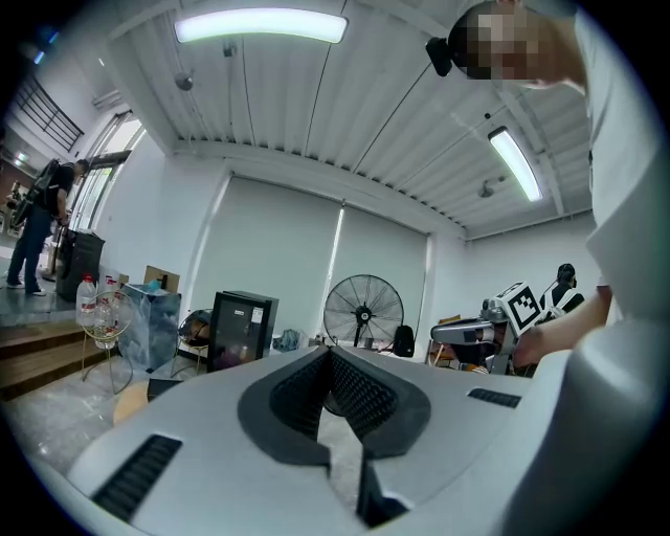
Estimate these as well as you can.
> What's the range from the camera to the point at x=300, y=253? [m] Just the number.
2.10
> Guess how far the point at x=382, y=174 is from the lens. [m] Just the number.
2.03
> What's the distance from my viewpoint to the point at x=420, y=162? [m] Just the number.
1.64
